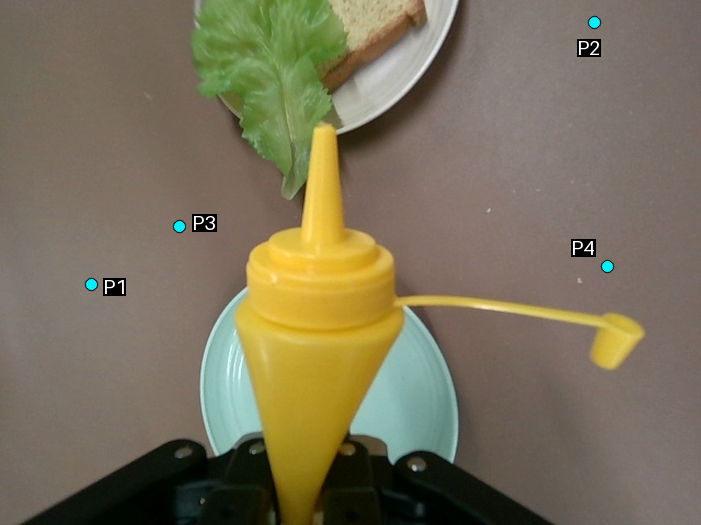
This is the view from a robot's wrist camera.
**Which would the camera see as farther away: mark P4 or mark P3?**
Mark P3.

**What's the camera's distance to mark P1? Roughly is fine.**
41 cm.

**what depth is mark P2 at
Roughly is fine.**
25 cm.

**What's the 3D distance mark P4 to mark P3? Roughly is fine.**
33 cm.

